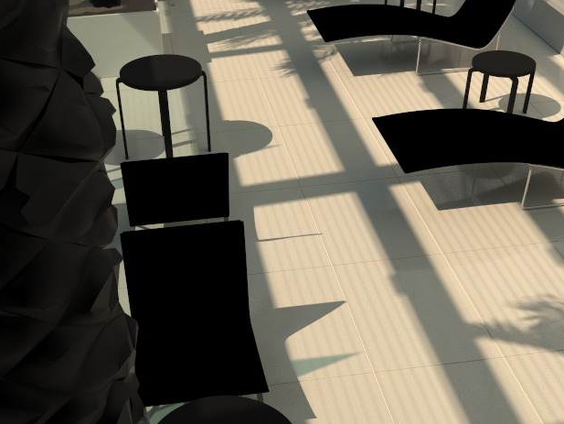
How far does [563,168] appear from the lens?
6234 millimetres

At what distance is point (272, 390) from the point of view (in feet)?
15.3

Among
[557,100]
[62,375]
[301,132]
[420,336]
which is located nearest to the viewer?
[62,375]

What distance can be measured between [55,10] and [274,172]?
6.41 metres

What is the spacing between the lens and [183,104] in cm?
806

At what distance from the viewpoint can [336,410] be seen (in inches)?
178

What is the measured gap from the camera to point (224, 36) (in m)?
9.64

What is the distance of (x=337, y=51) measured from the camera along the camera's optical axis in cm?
919

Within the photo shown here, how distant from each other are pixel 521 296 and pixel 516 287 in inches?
4.1

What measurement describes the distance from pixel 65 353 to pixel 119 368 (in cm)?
8

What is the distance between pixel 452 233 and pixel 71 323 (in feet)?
18.7

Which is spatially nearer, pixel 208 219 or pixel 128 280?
pixel 128 280

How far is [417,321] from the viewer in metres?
5.20

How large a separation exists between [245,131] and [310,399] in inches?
139

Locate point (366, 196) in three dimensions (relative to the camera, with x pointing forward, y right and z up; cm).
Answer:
(655, 67, 12)

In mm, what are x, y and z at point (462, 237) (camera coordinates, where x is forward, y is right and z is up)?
(6040, 1343, -198)

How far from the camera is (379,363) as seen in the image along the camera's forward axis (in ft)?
15.9

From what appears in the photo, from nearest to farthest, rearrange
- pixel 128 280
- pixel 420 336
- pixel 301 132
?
1. pixel 128 280
2. pixel 420 336
3. pixel 301 132

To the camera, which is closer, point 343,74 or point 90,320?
point 90,320

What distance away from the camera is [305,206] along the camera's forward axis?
6.43 metres

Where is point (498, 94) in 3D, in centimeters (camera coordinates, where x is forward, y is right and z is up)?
(818, 211, 112)

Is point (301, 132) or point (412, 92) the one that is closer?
point (301, 132)

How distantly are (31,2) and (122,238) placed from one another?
411cm
